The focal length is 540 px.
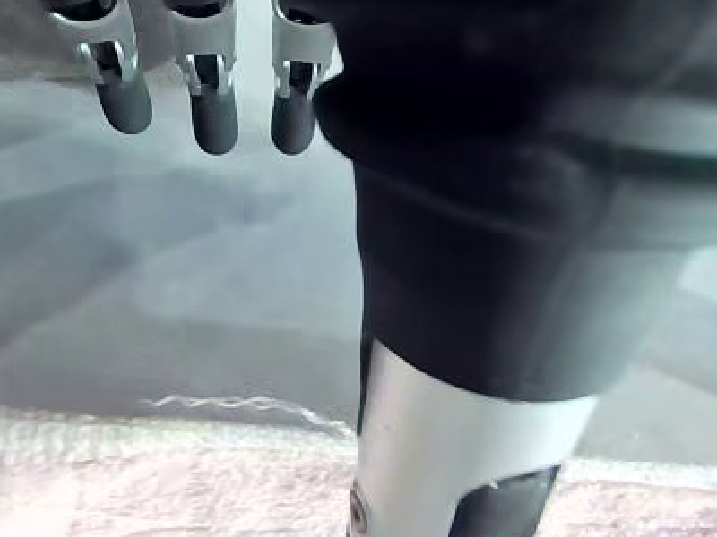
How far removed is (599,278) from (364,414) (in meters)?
0.041

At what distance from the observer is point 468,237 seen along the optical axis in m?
0.062

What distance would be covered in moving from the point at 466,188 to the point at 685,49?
2.4 cm

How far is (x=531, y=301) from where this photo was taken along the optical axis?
0.210 feet

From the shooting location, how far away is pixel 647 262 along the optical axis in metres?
0.065

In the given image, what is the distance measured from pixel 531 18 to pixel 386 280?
0.035 metres

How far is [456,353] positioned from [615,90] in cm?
3.5

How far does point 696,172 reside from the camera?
5.9 cm

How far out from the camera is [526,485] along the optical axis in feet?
0.256

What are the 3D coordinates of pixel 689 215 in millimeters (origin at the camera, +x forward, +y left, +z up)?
(60, -35, 6)

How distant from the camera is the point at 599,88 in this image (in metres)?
0.054

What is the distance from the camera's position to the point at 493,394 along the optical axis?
71 millimetres

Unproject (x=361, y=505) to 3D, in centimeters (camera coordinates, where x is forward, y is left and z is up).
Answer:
(9.0, 0.0, -3.7)

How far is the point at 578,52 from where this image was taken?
0.171 ft

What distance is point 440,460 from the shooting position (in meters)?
0.076

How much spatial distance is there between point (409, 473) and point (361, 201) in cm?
3.9

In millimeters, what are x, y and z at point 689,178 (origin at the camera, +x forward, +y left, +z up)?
(59, -35, 10)
